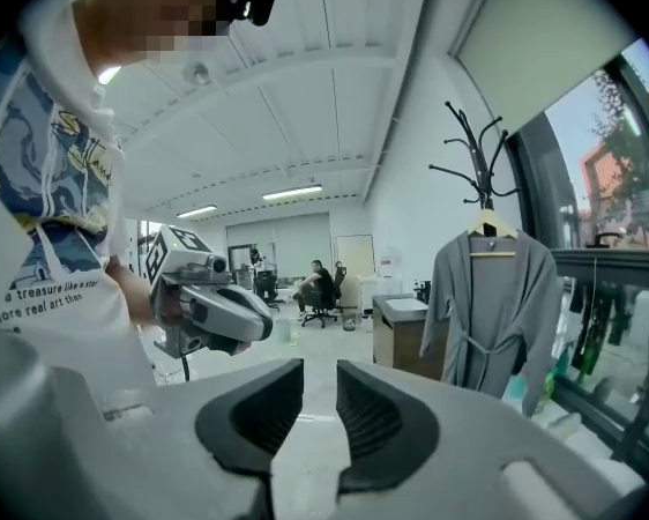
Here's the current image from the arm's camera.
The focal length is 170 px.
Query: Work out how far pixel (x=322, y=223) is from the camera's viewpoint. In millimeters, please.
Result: 4498 millimeters.
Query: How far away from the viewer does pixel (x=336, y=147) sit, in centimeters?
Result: 252.4 centimeters.
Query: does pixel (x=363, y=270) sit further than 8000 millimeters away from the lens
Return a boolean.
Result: False
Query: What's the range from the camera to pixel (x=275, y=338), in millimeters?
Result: 2486 millimeters.
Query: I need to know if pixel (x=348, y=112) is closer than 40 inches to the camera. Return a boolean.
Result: False
